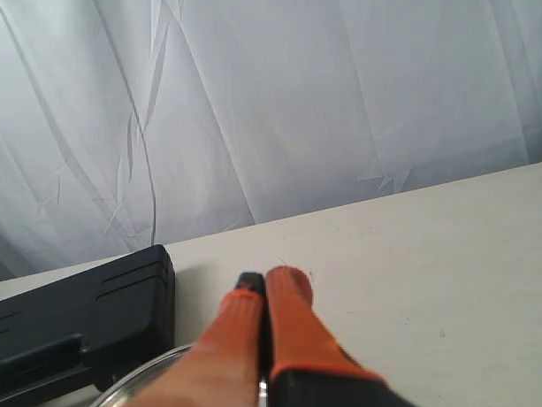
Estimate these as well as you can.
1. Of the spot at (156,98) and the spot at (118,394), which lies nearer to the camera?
That's the spot at (118,394).
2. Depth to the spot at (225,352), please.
Close to 7.8 cm.
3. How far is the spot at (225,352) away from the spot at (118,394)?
Close to 34.4 cm.
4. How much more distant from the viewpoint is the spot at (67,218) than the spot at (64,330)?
The spot at (67,218) sits 38.0 cm further back.
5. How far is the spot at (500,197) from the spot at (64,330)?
Roughly 56.7 cm in a straight line.
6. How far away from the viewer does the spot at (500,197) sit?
The spot at (500,197) sits about 59.4 cm away.
